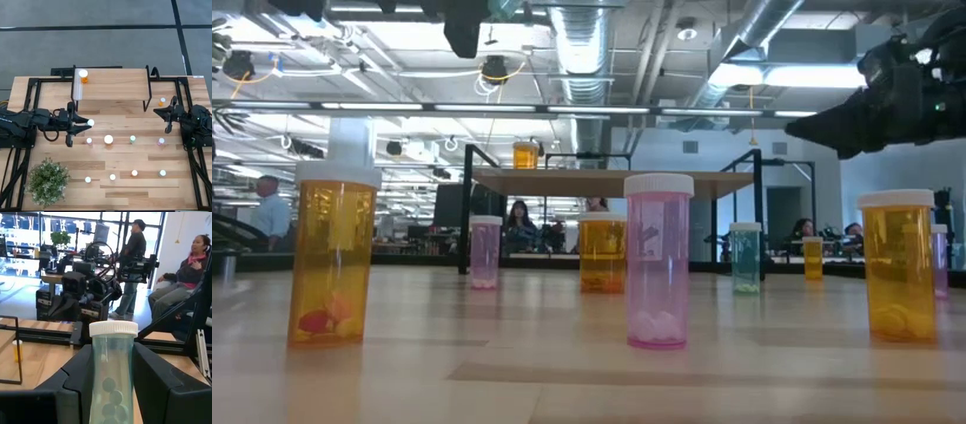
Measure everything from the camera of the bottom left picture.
Find the distance between the teal medicine bottle at pixel (x=112, y=371) and the camera.
approximately 10 cm
So how far away from us is the point at (x=3, y=223) in this picture?
approximately 378 cm
Which is closer to where the photo was taken from, the point at (x=140, y=355) or the point at (x=185, y=241)?
the point at (x=140, y=355)
What distance is there between the point at (x=15, y=301) and the teal medicine bottle at pixel (x=112, y=371)?
approximately 372 cm
I'd like to know the distance between the point at (x=20, y=283) and the point at (x=112, y=414).
approximately 489 cm
